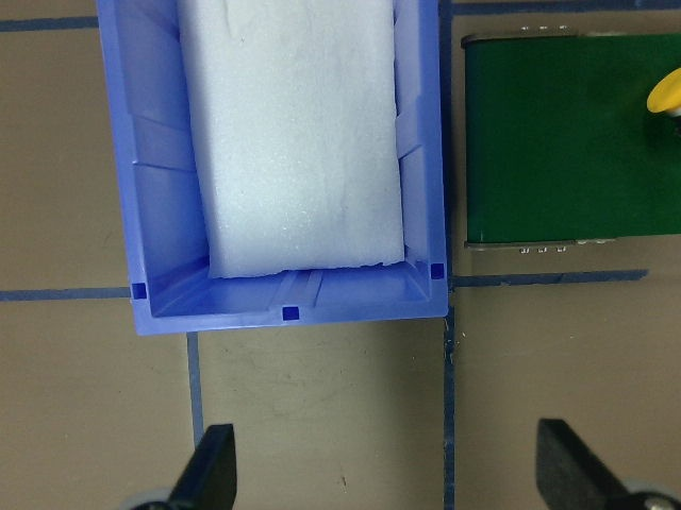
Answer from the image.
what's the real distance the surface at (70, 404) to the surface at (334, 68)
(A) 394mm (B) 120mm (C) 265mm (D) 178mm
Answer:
A
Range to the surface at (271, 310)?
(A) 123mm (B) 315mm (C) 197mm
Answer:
B
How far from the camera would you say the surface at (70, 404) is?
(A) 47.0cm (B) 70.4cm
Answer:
A
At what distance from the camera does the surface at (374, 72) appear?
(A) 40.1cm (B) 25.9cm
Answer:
A
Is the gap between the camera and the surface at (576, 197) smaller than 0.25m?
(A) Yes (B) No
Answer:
B
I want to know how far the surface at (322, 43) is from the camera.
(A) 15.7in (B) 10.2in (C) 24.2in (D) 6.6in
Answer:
A
